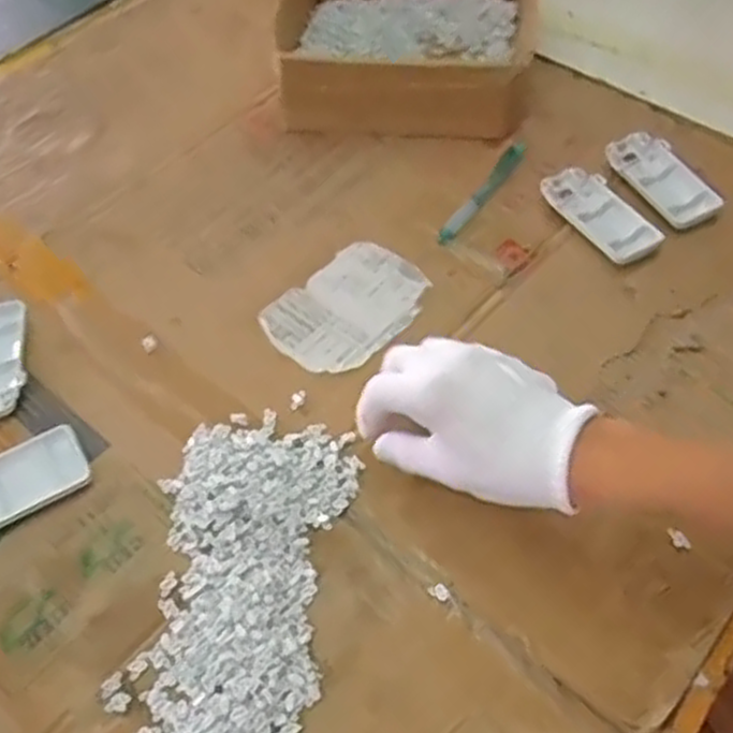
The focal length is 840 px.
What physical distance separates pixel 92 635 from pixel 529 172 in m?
0.444

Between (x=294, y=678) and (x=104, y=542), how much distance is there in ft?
0.457

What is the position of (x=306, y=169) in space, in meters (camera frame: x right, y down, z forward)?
(-0.048, -0.158, 0.668)

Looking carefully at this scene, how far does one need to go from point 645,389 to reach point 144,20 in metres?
0.586

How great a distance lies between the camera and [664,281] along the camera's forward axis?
23.24 inches

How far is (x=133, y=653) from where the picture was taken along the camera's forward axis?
0.449 m

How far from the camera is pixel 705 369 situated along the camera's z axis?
1.797ft

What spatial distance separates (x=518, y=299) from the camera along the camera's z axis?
0.582 m

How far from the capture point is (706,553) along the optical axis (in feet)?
1.546

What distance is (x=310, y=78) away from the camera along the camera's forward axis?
658mm

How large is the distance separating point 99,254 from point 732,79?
0.535 metres

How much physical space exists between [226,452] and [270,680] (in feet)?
0.445

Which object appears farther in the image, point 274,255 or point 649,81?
point 649,81

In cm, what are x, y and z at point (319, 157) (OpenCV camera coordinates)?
(-3.8, -17.0, 67.6)

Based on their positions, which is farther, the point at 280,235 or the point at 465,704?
the point at 280,235

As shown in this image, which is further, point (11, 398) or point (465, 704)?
point (11, 398)

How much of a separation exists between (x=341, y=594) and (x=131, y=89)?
49.6cm

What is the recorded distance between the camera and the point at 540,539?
1.572 ft

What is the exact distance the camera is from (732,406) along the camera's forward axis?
530 millimetres

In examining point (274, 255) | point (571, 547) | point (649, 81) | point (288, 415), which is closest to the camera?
point (571, 547)

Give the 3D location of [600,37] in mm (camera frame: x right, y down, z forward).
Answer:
(211, -298, 746)

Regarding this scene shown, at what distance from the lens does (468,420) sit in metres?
0.434

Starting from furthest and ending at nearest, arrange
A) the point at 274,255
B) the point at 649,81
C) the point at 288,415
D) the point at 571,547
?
the point at 649,81
the point at 274,255
the point at 288,415
the point at 571,547
